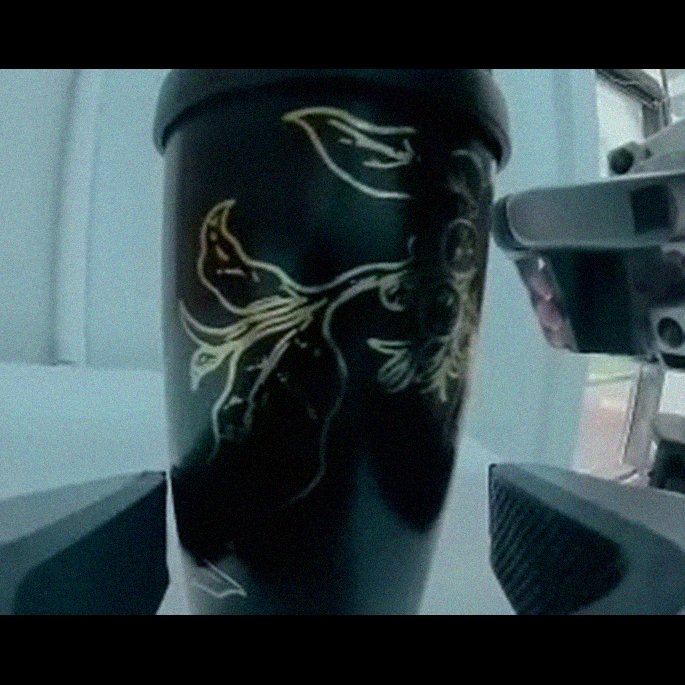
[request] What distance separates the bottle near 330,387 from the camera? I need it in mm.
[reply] 74 millimetres
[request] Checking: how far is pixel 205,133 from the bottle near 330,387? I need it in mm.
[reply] 62 millimetres
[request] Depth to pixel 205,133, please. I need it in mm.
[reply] 74 millimetres
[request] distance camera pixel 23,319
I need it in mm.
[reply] 434 millimetres
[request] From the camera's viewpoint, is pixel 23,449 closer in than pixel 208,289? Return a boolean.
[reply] false
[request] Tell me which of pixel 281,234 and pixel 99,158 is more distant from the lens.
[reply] pixel 99,158
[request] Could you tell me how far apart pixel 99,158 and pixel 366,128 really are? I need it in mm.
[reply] 552 millimetres
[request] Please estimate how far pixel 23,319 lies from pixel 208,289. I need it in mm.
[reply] 556 millimetres
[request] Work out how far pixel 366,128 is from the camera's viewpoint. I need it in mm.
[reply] 55 millimetres
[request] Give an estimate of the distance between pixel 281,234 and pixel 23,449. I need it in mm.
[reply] 309 millimetres
